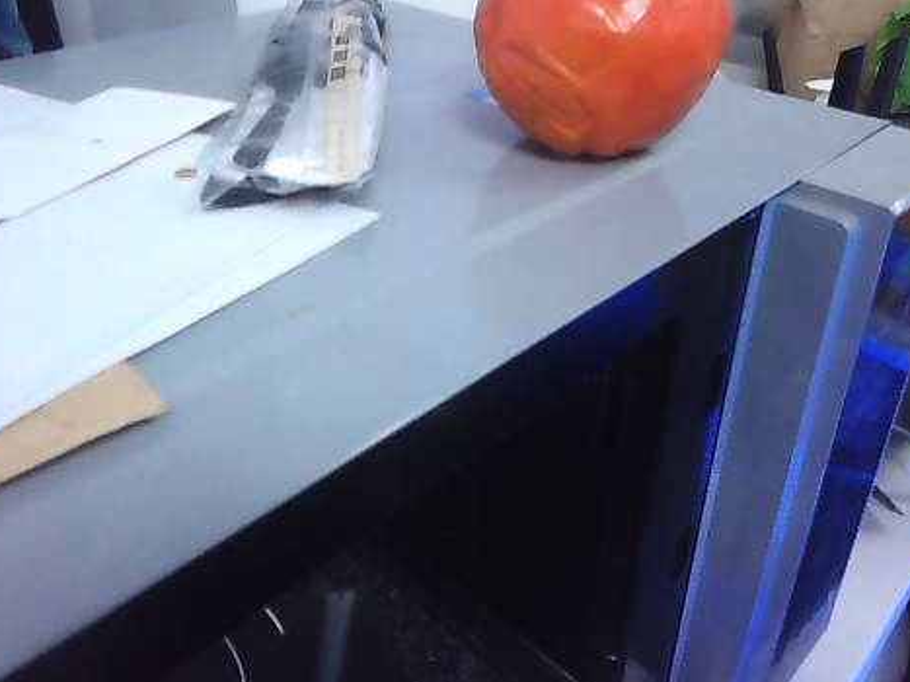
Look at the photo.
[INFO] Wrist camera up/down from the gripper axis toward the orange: up
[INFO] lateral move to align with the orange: right by 6 centimeters
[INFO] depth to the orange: 24 centimeters
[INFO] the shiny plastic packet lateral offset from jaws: left by 4 centimeters
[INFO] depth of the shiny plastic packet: 30 centimeters
